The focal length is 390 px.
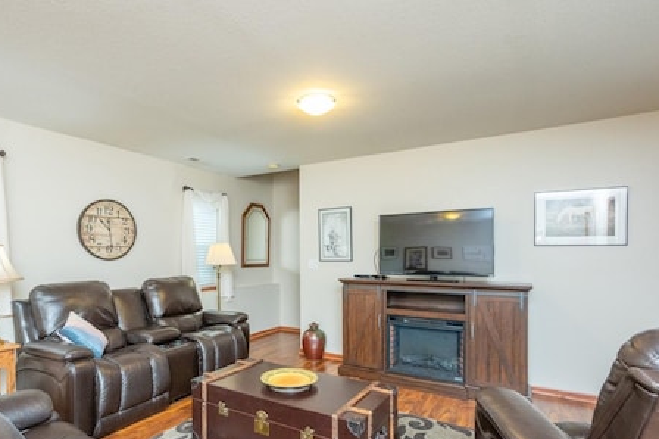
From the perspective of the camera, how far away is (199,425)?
2370 mm

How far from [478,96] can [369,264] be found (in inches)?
87.4

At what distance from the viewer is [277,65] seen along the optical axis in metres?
2.43

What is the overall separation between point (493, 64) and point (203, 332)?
125 inches

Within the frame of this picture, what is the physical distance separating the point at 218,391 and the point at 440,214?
2.76m

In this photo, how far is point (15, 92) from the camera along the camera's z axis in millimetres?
2618

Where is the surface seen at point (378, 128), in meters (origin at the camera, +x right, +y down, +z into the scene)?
(0.43, -0.82, 3.76)

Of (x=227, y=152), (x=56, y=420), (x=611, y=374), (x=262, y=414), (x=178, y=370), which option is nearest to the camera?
(x=611, y=374)

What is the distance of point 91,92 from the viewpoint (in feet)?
8.76

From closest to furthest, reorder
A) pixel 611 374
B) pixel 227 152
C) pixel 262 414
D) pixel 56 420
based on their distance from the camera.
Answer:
pixel 611 374
pixel 56 420
pixel 262 414
pixel 227 152

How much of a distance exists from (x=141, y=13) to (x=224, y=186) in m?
3.84

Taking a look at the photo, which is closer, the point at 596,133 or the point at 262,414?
the point at 262,414

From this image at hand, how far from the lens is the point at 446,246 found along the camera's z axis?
4026 mm

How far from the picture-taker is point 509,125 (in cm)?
384

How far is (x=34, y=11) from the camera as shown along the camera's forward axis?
70.1 inches

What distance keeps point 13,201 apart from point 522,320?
4.57 metres

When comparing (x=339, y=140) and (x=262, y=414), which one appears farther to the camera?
(x=339, y=140)

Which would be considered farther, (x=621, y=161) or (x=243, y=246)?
(x=243, y=246)

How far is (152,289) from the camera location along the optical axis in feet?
12.4

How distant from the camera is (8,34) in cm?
194

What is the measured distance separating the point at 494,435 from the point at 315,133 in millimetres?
2910

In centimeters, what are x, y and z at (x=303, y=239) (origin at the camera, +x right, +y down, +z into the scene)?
(-36, 28, 511)

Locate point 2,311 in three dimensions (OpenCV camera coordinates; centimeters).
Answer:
(-279, 78, 296)
